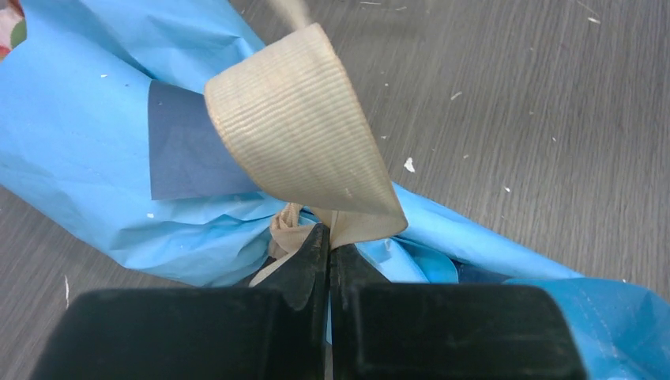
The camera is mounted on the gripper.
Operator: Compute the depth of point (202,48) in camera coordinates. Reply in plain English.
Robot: Seen from the camera, point (202,48) lies at a depth of 17.3 cm.
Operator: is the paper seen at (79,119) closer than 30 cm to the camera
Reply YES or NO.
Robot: YES
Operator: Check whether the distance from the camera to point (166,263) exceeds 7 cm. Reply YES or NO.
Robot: YES
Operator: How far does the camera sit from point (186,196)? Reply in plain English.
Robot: From where the picture was taken, point (186,196) is about 14.7 cm away.
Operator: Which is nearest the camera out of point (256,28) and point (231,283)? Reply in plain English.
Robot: Looking at point (256,28) and point (231,283), the camera sits closer to point (231,283).
